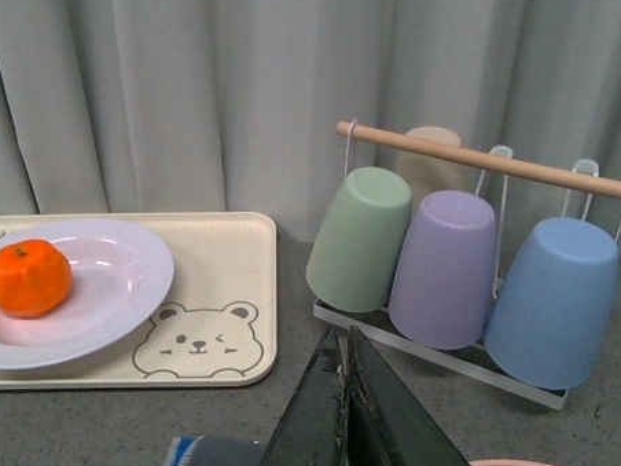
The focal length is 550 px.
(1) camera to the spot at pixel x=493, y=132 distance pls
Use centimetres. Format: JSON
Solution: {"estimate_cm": 62.3}
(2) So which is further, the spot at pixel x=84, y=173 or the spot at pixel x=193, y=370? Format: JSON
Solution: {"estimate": "spot at pixel x=84, y=173"}
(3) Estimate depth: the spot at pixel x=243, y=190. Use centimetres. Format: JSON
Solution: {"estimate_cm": 64.9}
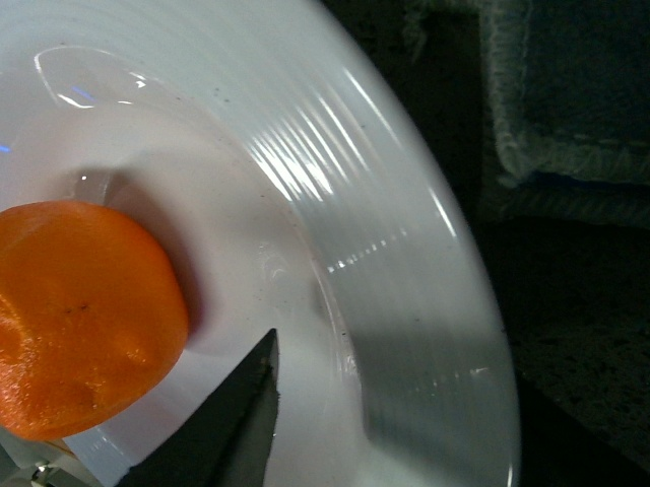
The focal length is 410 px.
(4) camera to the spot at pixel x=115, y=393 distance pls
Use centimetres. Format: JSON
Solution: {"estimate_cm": 11.5}
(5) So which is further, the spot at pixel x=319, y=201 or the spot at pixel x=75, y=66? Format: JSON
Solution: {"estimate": "spot at pixel x=75, y=66"}
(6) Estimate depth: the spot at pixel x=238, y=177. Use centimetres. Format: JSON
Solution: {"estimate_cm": 10.7}
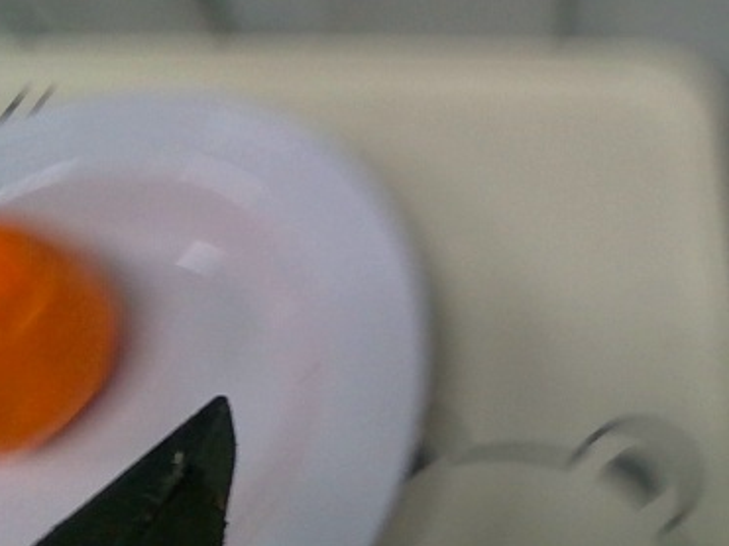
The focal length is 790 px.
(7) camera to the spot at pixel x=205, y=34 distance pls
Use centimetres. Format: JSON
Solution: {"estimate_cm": 33.9}
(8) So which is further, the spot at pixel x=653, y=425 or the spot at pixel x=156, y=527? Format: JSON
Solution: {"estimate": "spot at pixel x=653, y=425"}
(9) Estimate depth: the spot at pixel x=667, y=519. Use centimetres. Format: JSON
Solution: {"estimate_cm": 21.7}
